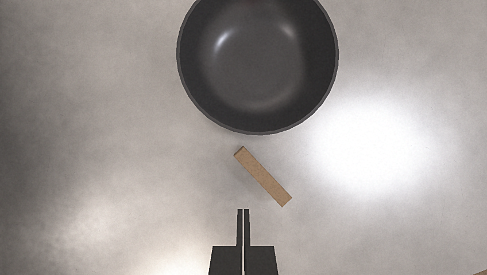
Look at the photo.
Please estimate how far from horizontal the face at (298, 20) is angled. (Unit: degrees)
53
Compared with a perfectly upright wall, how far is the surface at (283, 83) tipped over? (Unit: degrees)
86
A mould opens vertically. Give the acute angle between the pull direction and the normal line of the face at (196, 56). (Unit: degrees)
51
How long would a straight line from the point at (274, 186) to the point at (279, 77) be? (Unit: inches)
4.5
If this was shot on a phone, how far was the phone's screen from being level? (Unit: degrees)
2
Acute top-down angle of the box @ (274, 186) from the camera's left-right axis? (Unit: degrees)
47
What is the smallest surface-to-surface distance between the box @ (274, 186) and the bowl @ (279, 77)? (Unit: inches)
0.6
